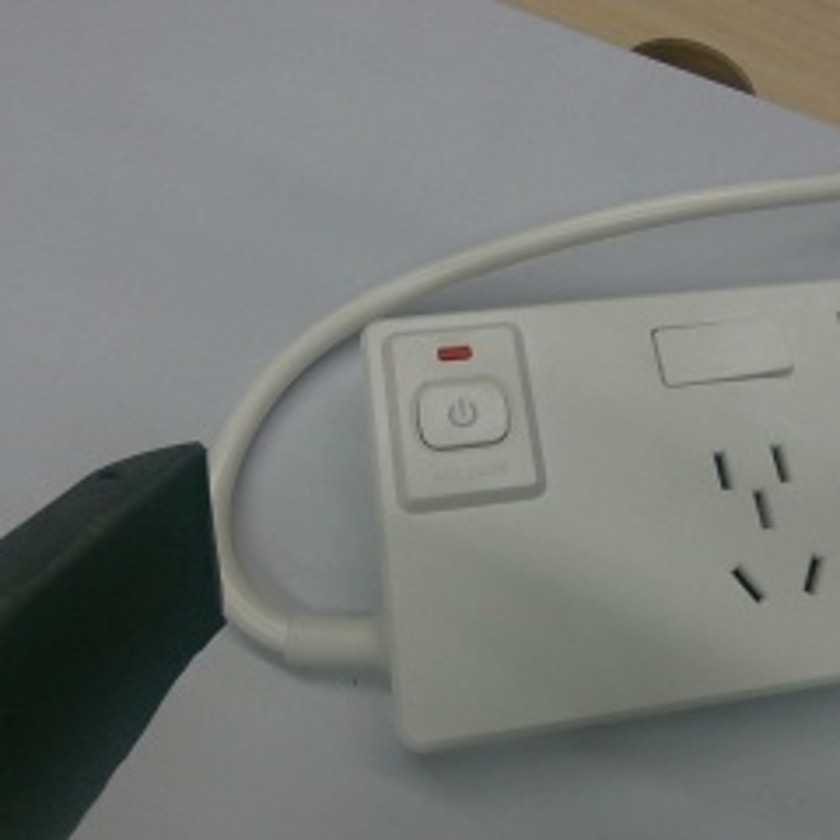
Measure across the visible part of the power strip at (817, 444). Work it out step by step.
Actual size ≈ 8.5 cm
Edge pixels: (803, 284), (838, 681)
Size in pixels = sqrt((838 - 803)^2 + (681 - 284)^2) = 399 px
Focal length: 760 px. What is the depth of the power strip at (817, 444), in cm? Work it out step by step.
Distance = focal length * actual size / size in pixels = 760 * 8.5 / 399 = 16.2 cm
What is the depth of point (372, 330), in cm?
16.1
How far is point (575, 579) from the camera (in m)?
0.146
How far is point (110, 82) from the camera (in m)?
0.208
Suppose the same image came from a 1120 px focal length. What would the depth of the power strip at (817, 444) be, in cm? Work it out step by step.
Distance = focal length * actual size / size in pixels = 1120 * 8.5 / 399 = 23.9 cm
